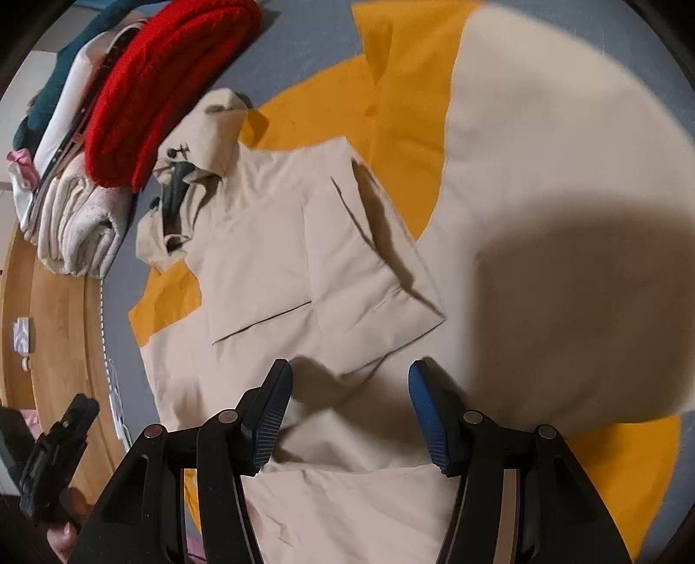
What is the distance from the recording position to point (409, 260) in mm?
135

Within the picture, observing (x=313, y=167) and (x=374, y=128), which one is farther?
(x=313, y=167)

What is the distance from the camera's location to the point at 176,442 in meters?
0.063

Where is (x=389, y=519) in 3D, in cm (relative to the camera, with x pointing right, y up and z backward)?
(2.8, -15.0, -12.9)

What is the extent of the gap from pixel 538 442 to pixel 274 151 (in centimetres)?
25.7

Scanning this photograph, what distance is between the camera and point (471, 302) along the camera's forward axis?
0.381ft

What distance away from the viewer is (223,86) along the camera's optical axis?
1.154 feet

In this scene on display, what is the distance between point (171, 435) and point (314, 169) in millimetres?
186

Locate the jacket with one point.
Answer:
(278, 260)

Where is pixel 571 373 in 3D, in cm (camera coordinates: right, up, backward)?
(9.7, -3.5, -8.2)

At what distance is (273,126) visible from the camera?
21.2cm

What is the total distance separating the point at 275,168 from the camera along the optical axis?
0.204 metres

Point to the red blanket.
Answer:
(165, 87)

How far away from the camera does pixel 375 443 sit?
0.127 m

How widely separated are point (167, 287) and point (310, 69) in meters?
0.296

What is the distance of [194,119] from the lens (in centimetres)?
19.4

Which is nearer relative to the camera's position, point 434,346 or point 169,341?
point 434,346

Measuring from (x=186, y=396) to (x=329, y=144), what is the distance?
31.6 cm

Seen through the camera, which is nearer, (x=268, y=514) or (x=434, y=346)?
(x=434, y=346)
